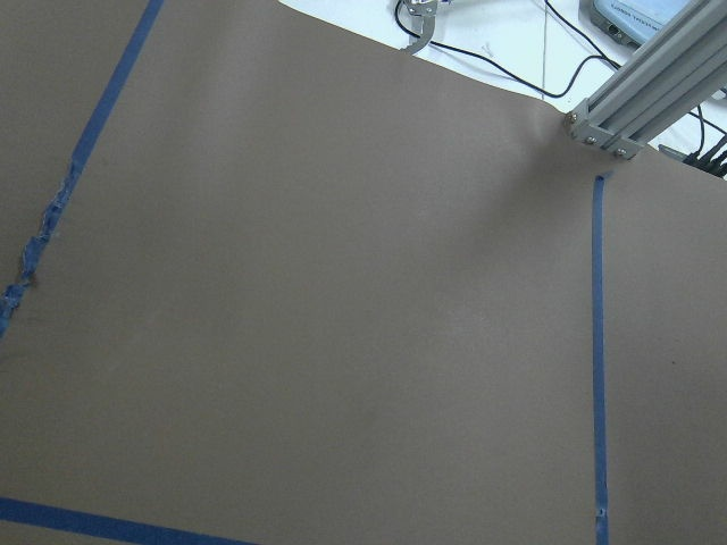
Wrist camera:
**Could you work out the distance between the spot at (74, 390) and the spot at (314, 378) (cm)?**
They're about 13.8 cm apart.

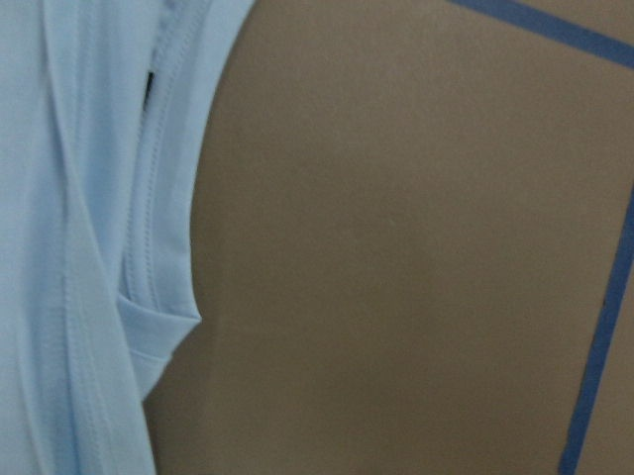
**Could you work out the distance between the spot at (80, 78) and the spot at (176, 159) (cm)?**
They're about 4.5 cm apart.

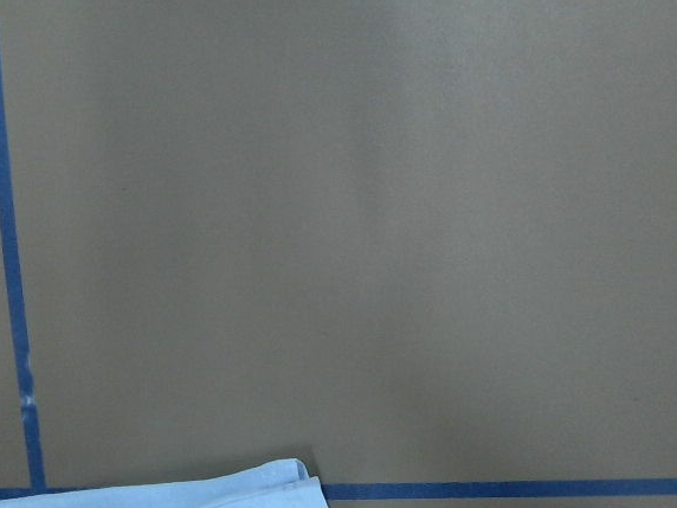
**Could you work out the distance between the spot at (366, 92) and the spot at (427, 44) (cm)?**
They're about 4.3 cm apart.

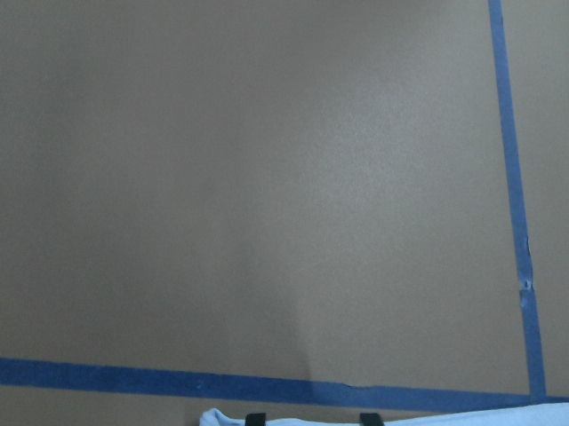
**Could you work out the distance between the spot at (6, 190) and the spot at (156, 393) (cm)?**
They're about 11.0 cm apart.

